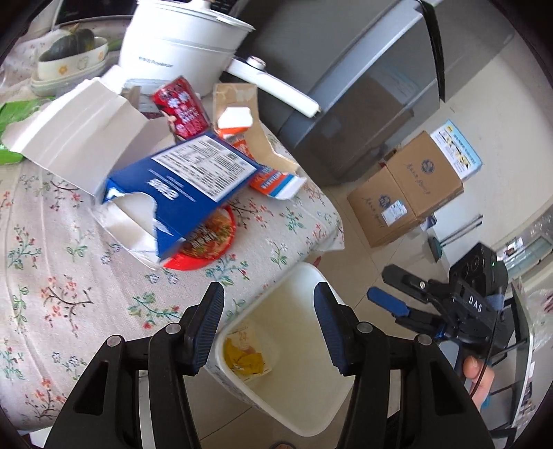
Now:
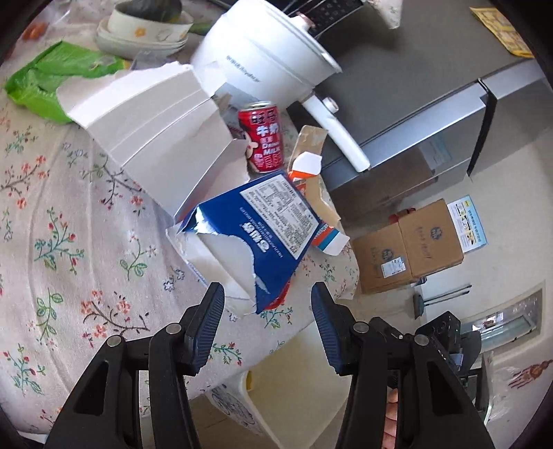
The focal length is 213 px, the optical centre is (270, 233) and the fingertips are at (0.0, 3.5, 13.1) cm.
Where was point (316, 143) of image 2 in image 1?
[243, 98]
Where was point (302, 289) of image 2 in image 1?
[257, 240]
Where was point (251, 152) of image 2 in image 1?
[173, 126]
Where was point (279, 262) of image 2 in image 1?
[192, 206]
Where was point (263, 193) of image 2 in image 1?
[179, 153]
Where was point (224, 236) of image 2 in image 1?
[130, 195]
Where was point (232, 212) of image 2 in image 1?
[140, 174]
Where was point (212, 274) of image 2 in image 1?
[129, 235]
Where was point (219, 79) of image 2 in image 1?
[124, 78]
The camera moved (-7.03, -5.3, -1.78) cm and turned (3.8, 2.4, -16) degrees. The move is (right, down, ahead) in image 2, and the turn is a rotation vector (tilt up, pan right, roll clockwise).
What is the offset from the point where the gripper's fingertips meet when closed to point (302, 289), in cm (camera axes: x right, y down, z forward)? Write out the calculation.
In image 1: (257, 240)
Lens distortion: small
With the camera's turn undone = (257, 240) rotated by (-3.8, -2.4, 16) degrees = (245, 249)
Disparity in x = 245 - 302 = -57 px
Pixels from centre = 245 - 270 = -25 px
Depth = (focal length * move right - pixels from centre * move ahead) / disparity = (213 * (-7.03) - (-25) * (-1.78)) / (-57) = (-1497.39 - 44.5) / (-57) = -1541.89 / (-57) = 27.1 cm
Right of the camera: about 4.2 cm
Down from the camera: about 7.4 cm
Offset = (right, down, depth) - fingertips = (4.2, 7.4, 27.1) - (0.0, 3.5, 13.1) = (4.2, 3.9, 14.0) cm
Between the fingers? no
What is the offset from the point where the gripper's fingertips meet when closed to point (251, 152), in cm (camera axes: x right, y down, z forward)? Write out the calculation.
In image 1: (173, 126)
Lens distortion: too large to triangulate
Depth by eye: about 25.3 cm
Right of the camera: about -2.3 cm
Down from the camera: about -10.2 cm
Offset = (right, down, depth) - fingertips = (-2.3, -10.2, 25.3) - (0.0, 3.5, 13.1) = (-2.3, -13.7, 12.2) cm
Between the fingers? no
